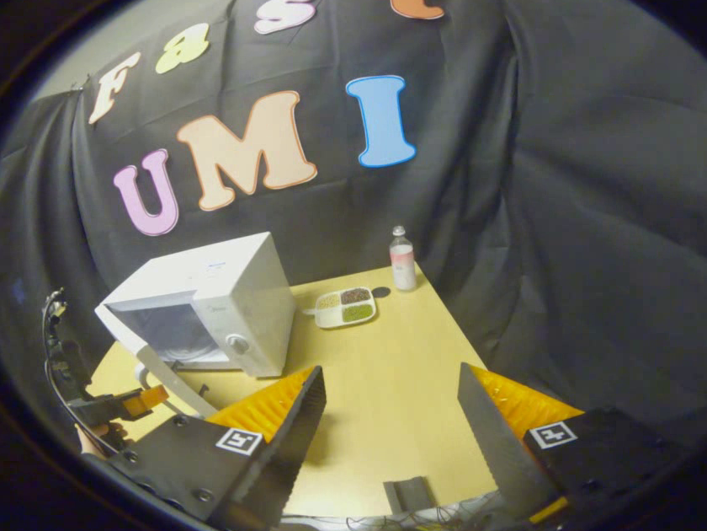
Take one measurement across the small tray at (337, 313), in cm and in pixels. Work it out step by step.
True size ≈ 16.3 cm
Edge pixels: (314, 314), (375, 301)
Size in pixels = √((375 - 314)² + (314 - 301)²) = 62 px
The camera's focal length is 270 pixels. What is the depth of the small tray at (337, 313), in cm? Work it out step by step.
Distance from the camera = focal length · true size / size in pixels = 270 · 16.3 / 62 = 71.0 cm
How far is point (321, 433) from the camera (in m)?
0.34
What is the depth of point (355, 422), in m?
0.36
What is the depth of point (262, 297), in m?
0.48
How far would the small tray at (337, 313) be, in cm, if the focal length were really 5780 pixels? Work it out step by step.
Distance from the camera = focal length · true size / size in pixels = 5780 · 16.3 / 62 = 1519.6 cm
